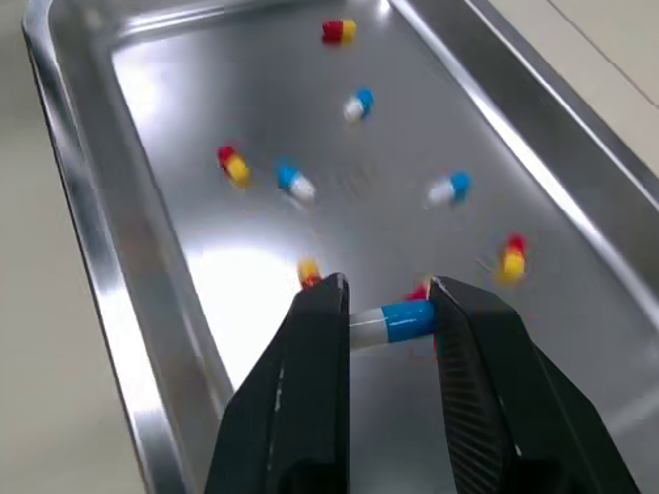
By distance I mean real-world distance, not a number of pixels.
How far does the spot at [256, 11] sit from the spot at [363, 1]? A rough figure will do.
Estimated: 6 cm.
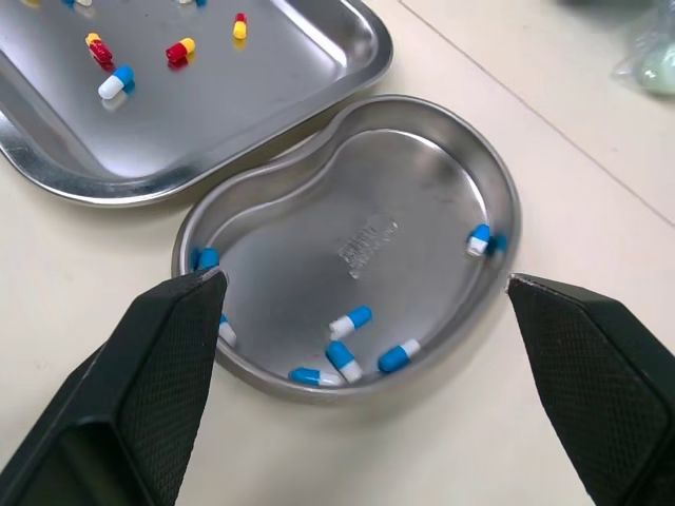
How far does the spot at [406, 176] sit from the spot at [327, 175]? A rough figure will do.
Estimated: 5 cm.
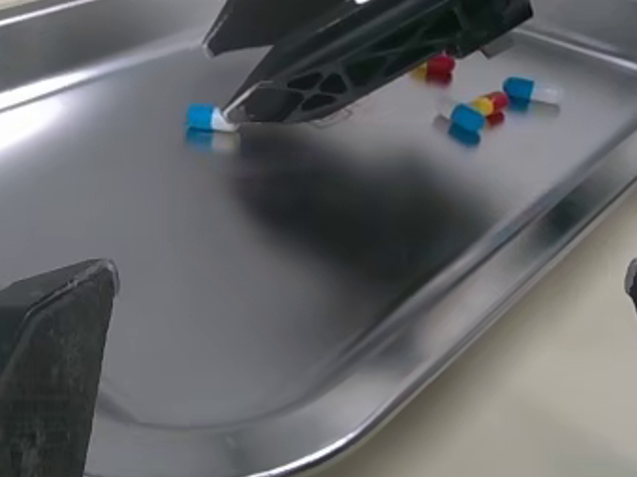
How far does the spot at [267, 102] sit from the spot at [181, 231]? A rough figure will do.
Estimated: 5 cm.
